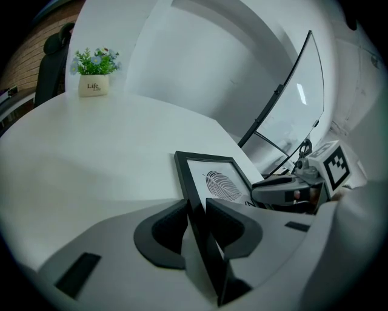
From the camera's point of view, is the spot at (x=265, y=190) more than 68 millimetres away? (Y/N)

Y

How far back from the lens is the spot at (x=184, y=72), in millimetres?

440

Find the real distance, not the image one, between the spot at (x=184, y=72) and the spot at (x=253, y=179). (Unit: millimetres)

653

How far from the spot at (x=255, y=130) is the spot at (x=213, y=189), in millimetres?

523

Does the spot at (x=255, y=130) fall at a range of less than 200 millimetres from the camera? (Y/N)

N

